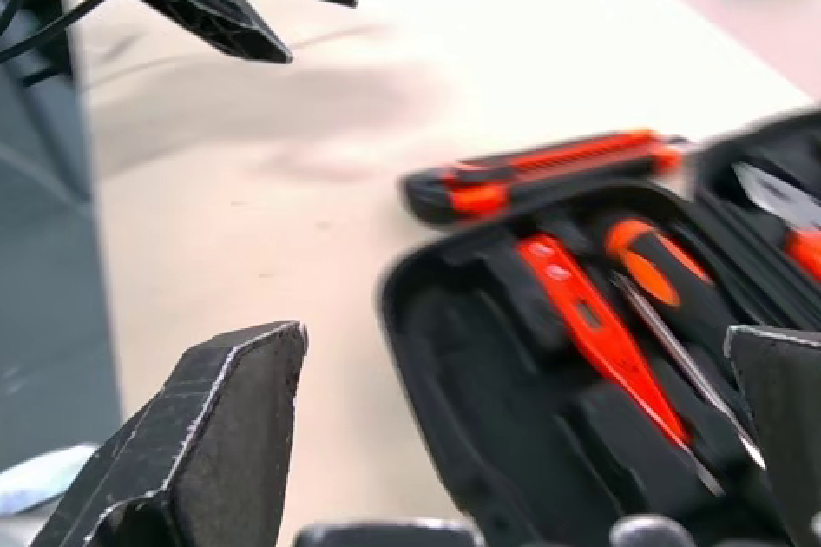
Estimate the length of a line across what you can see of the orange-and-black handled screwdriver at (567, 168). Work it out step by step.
Actual size ≈ 14.6 cm
Opposite edges: (407, 202), (682, 145)
Apparent size = √((682 − 407)² + (202 − 145)²) = 281 px
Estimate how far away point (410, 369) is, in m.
0.25
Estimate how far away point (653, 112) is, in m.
0.38
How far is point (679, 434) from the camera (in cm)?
23.1
